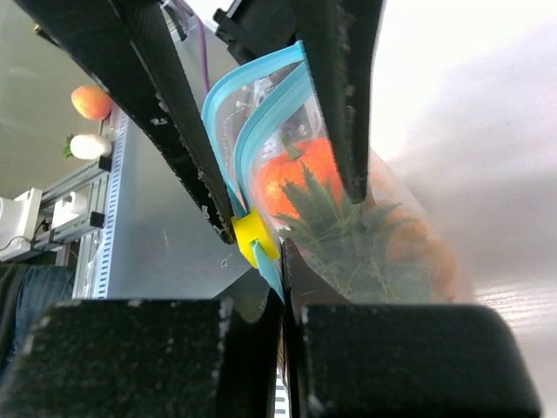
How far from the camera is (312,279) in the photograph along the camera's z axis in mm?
94

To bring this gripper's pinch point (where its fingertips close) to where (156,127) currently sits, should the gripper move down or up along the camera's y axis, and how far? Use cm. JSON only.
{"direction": "up", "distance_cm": 3.8}

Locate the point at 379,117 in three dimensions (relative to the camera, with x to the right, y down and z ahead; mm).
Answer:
(109, -105, 382)

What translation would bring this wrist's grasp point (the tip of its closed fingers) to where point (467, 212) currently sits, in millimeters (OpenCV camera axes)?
(166, -15, 152)

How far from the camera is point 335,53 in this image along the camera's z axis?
3.27 inches

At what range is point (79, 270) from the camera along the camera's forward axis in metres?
0.657

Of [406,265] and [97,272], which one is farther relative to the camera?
[97,272]

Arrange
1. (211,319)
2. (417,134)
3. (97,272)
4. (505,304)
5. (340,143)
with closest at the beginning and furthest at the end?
1. (211,319)
2. (340,143)
3. (505,304)
4. (417,134)
5. (97,272)

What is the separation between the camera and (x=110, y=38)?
7.3cm

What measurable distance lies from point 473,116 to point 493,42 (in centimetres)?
8.0

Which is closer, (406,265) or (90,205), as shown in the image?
(406,265)

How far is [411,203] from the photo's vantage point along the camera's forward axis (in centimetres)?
32.3

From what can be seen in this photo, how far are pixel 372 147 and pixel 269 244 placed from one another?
29.3 centimetres

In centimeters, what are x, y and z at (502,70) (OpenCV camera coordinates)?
(20.8, -13.2, 31.8)

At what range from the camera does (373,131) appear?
0.381 m

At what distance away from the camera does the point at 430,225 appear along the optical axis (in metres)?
0.312

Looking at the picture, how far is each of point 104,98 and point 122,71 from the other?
79.3 centimetres

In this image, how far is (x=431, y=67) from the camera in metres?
0.362

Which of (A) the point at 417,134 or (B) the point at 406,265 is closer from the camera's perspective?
(B) the point at 406,265

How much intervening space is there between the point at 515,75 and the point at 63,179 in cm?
84.2

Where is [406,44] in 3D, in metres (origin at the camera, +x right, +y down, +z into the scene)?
(0.143, -0.190, 0.388)

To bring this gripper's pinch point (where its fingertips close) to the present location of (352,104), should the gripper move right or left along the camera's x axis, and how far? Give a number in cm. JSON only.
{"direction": "right", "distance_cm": 2.1}

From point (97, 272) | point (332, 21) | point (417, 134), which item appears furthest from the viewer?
point (97, 272)

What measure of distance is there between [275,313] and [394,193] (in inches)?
10.65

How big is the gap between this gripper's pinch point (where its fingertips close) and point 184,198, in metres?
0.421

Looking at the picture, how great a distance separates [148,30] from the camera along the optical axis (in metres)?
0.080

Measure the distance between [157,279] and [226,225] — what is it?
0.456 m
